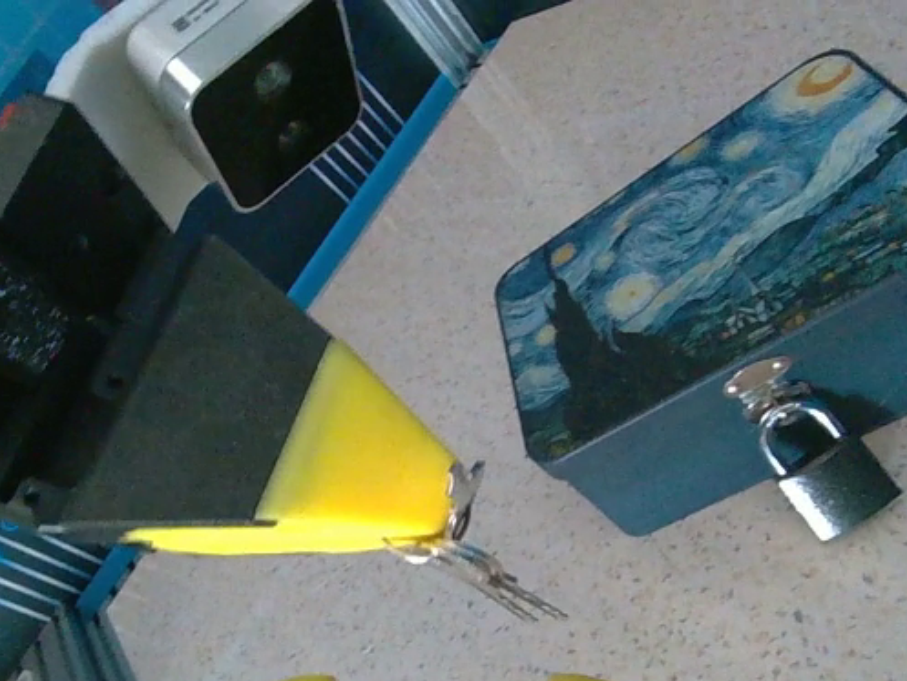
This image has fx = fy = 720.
> As the camera sees it, how much left or right, up or down, and forward or back does the padlock at column 842, row 488 need to travel to get to the dark box at column 831, row 232? Use cm. Use signs: + is right and up and forward. Return JSON.
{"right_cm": -1.0, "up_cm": 8.7, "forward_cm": -1.0}
> Does the width of the padlock fall short of 4 centimetres? Return JSON.
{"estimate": true}
